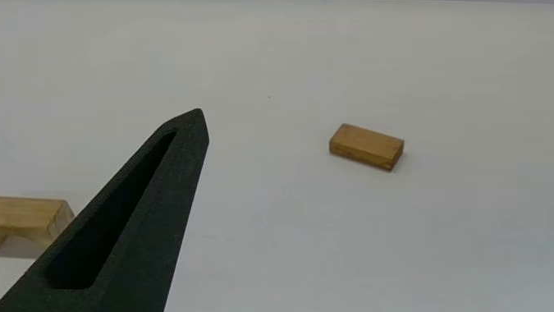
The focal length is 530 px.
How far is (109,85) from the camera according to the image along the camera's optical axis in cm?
58.7

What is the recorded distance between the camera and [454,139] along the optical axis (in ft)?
1.505

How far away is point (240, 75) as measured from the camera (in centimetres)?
57.8

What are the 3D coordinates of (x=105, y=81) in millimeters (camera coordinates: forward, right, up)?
(594, -177, 79)

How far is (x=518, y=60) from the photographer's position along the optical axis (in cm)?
54.9

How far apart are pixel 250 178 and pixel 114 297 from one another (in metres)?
0.366

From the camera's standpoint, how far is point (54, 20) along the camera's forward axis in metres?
0.727

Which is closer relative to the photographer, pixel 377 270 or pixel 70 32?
pixel 377 270

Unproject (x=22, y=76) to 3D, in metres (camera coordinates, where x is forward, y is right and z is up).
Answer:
(0.616, -0.269, 0.086)

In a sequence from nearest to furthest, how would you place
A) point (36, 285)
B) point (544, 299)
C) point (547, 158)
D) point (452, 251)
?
point (36, 285), point (544, 299), point (452, 251), point (547, 158)

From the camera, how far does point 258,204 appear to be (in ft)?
1.392

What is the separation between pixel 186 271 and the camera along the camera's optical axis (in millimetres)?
384

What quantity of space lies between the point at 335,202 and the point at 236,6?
1.270 feet

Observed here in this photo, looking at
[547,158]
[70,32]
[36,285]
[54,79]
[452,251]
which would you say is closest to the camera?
[36,285]

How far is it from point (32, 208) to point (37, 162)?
0.100m

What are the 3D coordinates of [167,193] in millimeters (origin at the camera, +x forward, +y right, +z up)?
(104, -20, -7)

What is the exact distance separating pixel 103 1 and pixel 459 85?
503 millimetres

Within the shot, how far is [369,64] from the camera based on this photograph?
57.1 centimetres

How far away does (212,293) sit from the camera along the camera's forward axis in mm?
366

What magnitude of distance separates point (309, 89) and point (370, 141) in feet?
0.408

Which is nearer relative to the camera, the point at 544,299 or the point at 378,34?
the point at 544,299

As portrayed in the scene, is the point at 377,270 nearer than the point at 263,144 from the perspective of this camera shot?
Yes

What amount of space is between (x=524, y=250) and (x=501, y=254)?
0.018 metres
